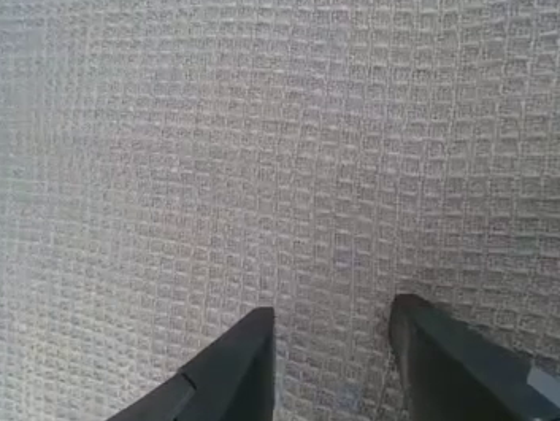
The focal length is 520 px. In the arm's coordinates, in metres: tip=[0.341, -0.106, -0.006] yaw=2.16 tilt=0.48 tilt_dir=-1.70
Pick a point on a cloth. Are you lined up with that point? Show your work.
Cloth: at (332, 142)
Spot straight below the gripper: (342, 329)
Gap right in the image: about -0.002 m
Gap up in the image: about 0.041 m
Image right, in the arm's axes = (cos(yaw), sin(yaw)) = (cos(2.16), sin(2.16)) = (-0.556, 0.831)
Image up, in the arm's axes = (-sin(yaw), cos(yaw)) = (-0.831, -0.556)
Move = gap right * image right + gap up * image up = -0.002 * (-0.556, 0.831) + 0.041 * (-0.831, -0.556) = (-0.033, -0.024) m
Goal = tip + move = (0.341, -0.106) + (-0.033, -0.024) = (0.308, -0.130) m
Length of the move = sqrt((-0.033)^2 + (-0.024)^2) = 0.041 m
Lined up (within 0.02 m)? 0.041 >= 0.02, so no
